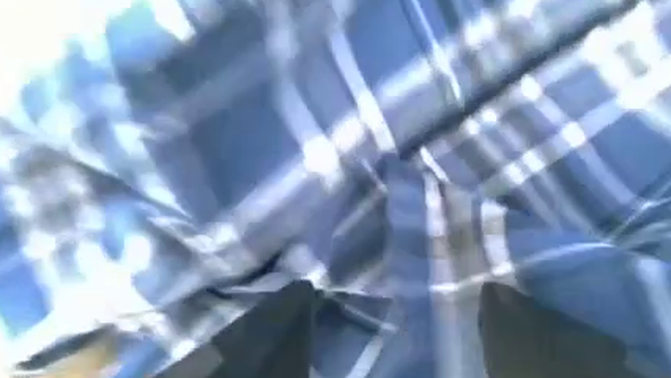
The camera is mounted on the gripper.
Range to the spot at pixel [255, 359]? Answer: It's roughly 2.8 inches from the lens.
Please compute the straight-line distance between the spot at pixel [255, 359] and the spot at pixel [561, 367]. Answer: About 1.7 inches apart.
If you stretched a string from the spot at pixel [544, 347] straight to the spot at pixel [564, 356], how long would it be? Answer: Around 0.2 inches.
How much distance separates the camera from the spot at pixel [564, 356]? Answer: Roughly 2.7 inches from the viewpoint.
